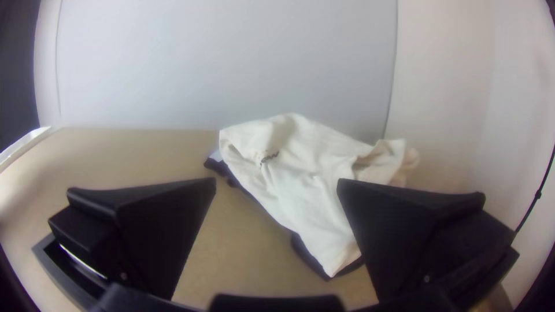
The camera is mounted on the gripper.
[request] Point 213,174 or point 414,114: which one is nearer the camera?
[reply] Point 213,174.
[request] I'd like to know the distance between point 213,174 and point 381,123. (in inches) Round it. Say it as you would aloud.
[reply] Twenty-nine inches.
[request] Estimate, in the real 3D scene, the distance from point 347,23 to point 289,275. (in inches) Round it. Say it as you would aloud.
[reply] Thirty inches.
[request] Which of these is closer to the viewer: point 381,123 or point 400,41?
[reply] Point 400,41.
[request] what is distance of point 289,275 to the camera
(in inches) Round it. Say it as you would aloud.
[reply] Seven inches.
